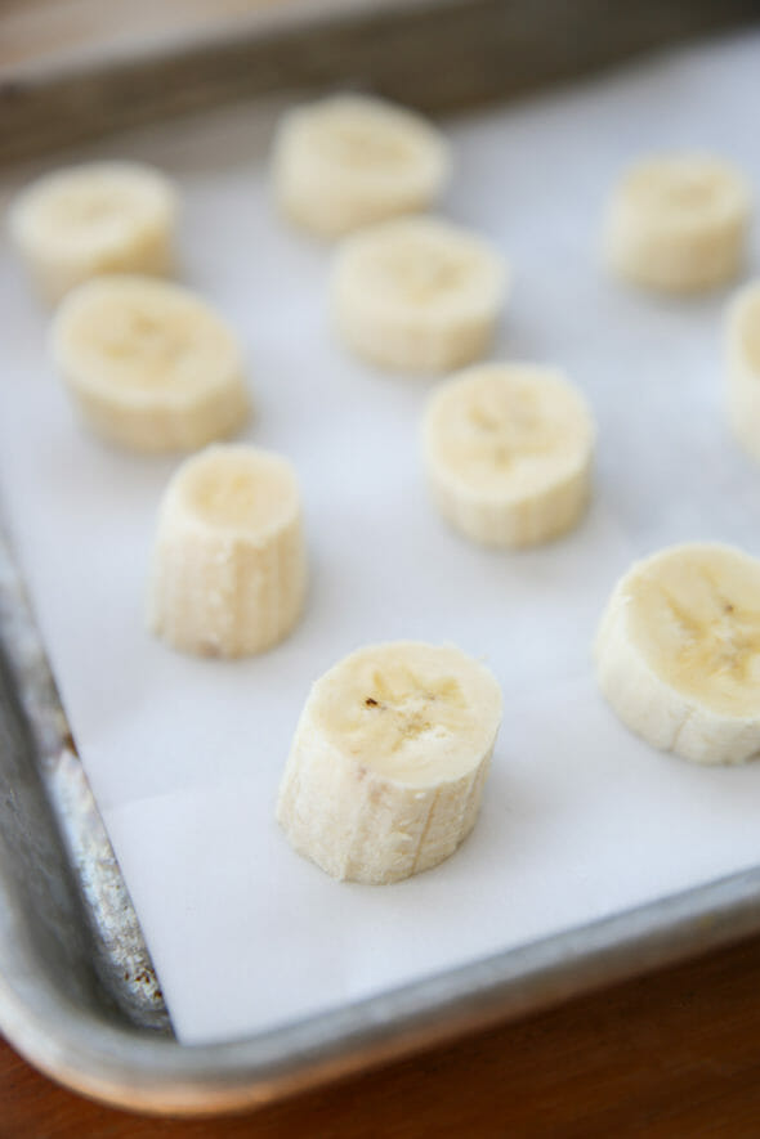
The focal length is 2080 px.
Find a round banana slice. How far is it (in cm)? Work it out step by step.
Pixel: (390, 759)
Edge pixels: (326, 870), (455, 649)
Span in the image = √((455 - 326)² + (870 - 649)²) = 256 px
Physical span ≈ 3.9 cm
Distance = focal length · physical span / span in the image = 2080 · 3.9 / 256 = 31.7 cm
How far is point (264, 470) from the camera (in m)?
0.36
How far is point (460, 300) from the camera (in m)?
0.42
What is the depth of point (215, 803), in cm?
33.2
